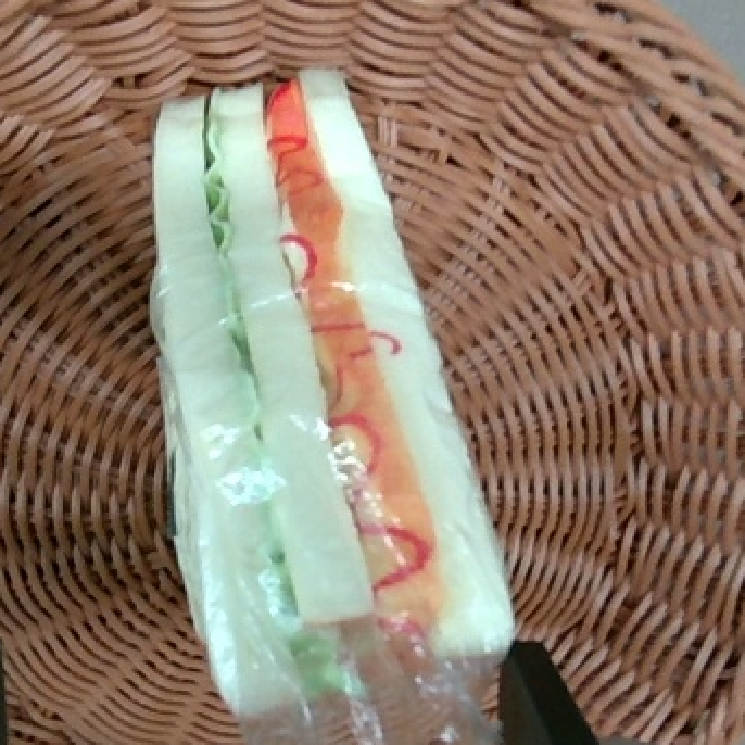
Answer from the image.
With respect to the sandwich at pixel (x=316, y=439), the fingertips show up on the left side of the frame.
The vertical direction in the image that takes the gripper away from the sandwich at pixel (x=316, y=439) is down.
